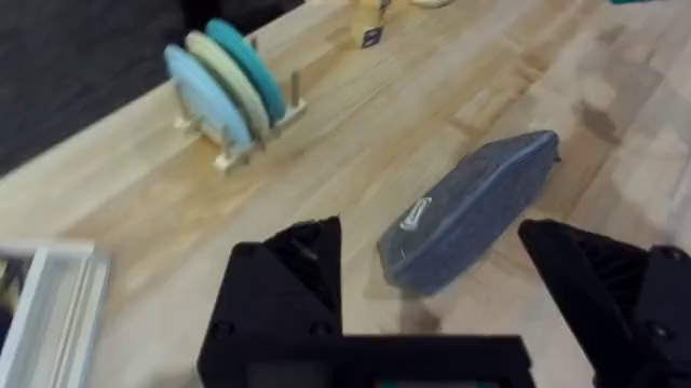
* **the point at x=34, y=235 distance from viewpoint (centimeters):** 37
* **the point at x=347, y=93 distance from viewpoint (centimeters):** 50
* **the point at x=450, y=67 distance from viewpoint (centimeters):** 55
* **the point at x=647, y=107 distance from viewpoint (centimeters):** 57
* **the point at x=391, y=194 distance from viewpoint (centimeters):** 44
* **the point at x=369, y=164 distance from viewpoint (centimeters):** 46
